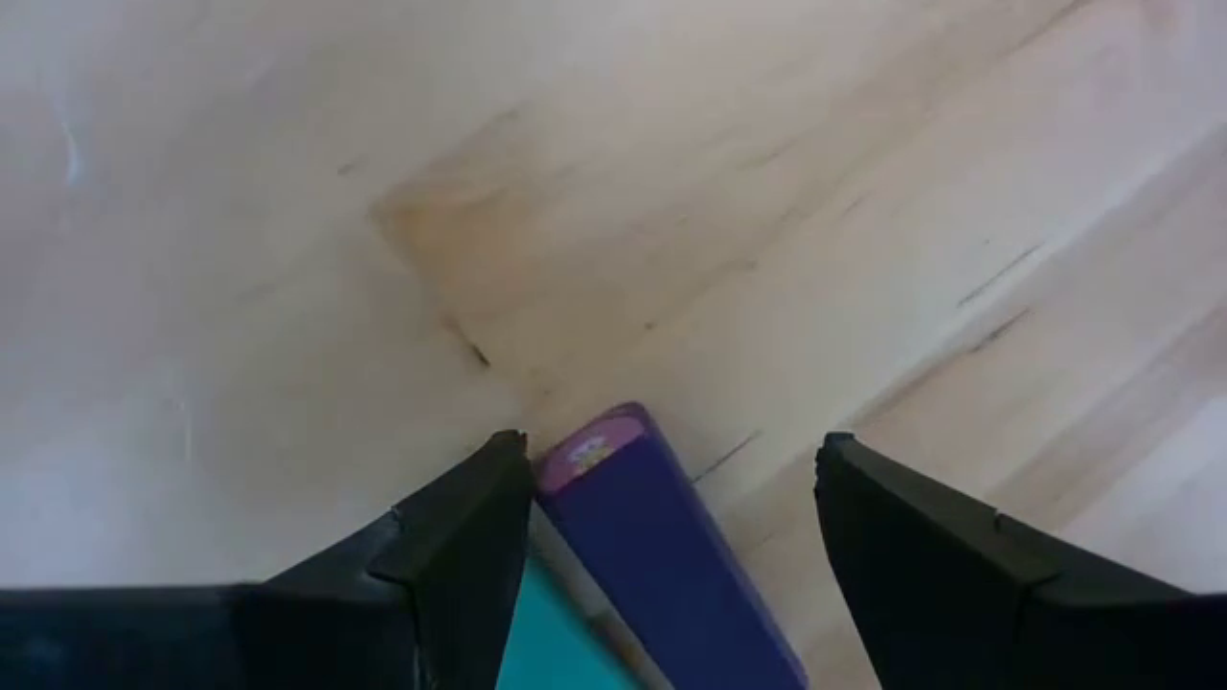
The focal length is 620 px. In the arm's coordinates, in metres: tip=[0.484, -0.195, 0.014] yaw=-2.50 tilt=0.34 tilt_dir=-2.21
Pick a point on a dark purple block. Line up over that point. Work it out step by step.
Dark purple block: pixel (620, 499)
Going straight down, the gripper lands at: (667, 450)
Offset right in the picture ≈ -0.010 m
Offset up in the picture ≈ -0.008 m
Picture right, in the arm's axes = (cos(yaw), sin(yaw)) = (cos(-2.50), sin(-2.50)) = (-0.801, -0.598)
Picture up, in the arm's axes = (-sin(yaw), cos(yaw)) = (0.598, -0.801)
Move = offset right × picture right + offset up × picture up = -0.010 × (-0.801, -0.598) + (-0.008) × (0.598, -0.801) = (0.003, 0.012) m
Target = tip + move = (0.484, -0.195) + (0.003, 0.012) = (0.487, -0.183) m
Distance to move = √(0.003² + 0.012²) = 0.012 m
Lined up already (within 0.02 m)? 0.012 < 0.02, so yes
